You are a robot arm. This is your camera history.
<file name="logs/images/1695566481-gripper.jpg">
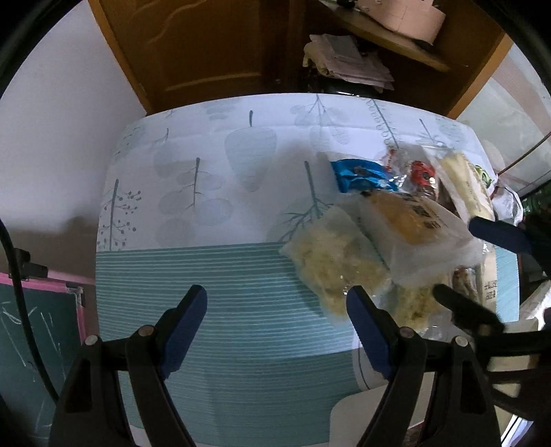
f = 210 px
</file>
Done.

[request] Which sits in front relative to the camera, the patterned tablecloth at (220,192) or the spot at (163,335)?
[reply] spot at (163,335)
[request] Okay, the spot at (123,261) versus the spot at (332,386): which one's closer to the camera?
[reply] spot at (332,386)
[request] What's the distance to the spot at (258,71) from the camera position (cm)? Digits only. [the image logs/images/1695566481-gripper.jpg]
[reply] 87.0
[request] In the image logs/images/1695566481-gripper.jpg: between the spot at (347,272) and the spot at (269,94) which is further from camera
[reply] spot at (269,94)
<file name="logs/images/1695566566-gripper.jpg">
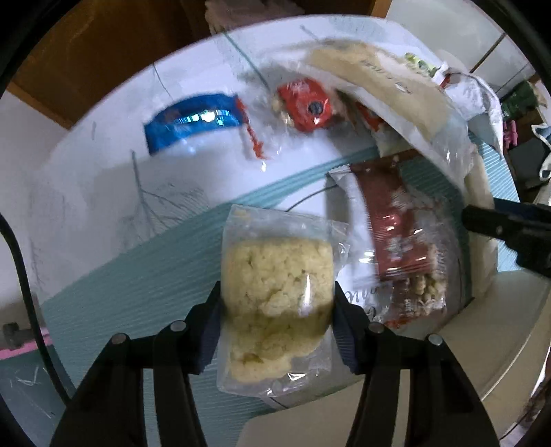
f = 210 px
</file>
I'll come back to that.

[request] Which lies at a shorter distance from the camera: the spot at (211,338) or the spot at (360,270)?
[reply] spot at (211,338)
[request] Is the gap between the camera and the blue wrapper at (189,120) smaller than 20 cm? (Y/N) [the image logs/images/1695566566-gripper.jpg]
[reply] Y.
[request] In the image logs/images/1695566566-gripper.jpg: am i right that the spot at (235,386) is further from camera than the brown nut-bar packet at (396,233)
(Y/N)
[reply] N.
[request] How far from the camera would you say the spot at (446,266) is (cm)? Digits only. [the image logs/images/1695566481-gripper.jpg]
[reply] 11.0
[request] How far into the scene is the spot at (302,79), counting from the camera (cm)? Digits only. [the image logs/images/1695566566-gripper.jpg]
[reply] 11.4
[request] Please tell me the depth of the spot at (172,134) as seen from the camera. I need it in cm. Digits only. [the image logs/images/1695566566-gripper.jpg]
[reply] 12.8
